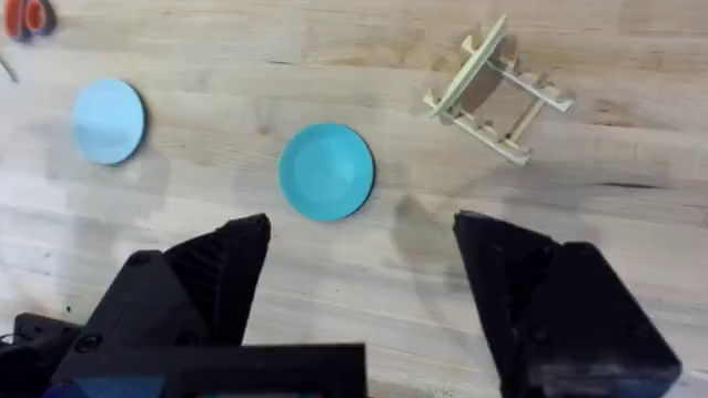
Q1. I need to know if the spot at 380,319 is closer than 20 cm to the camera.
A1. no

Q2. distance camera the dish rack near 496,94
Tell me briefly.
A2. The dish rack near 496,94 sits about 43.2 cm away.

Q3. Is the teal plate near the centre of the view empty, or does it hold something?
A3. It is empty.

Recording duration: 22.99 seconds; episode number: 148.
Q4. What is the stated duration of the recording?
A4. The stated duration of the recording is 22.99 seconds.

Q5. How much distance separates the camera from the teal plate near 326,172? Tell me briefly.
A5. Depth: 47.6 cm.

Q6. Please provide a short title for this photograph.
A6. Black Gripper Above Plates and a Rack

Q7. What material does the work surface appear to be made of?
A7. The work surface appears to be made of wood.

